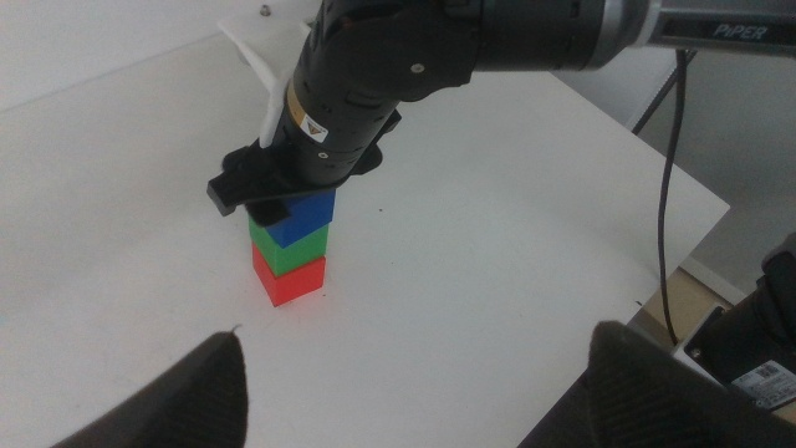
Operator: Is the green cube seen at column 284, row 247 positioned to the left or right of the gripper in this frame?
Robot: Should be left.
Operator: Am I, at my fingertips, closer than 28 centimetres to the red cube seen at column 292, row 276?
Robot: nope
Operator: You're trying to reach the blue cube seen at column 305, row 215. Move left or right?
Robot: Left!
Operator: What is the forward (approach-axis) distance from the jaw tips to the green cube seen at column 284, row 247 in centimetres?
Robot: Approx. 30.9 centimetres.
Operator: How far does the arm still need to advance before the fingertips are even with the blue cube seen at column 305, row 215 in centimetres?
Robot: Still 30.4 centimetres.
